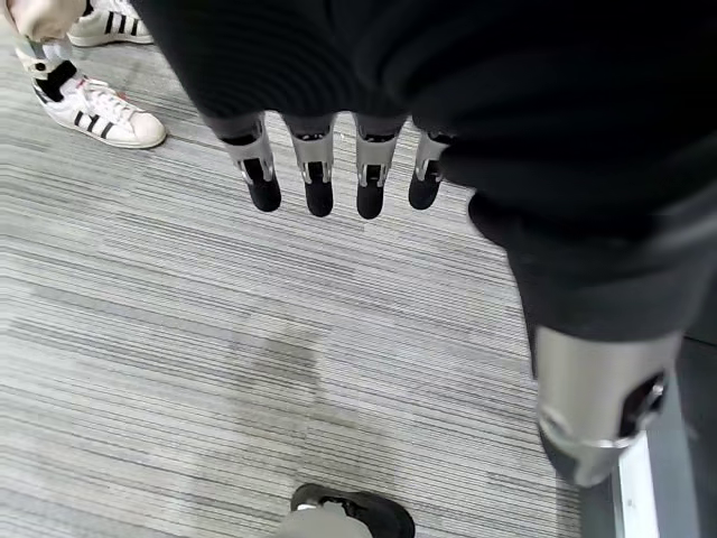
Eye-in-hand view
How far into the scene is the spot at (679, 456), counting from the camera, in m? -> About 0.488 meters from the camera.
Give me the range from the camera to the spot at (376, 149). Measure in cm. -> Maybe 13.7 centimeters.
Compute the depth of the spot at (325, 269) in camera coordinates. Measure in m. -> Looks like 0.692 meters.
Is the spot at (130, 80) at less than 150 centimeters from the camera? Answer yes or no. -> yes
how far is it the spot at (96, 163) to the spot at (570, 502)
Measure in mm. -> Approximately 1078 millimeters.
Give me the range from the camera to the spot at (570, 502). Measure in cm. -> It's 58.4 centimeters away.
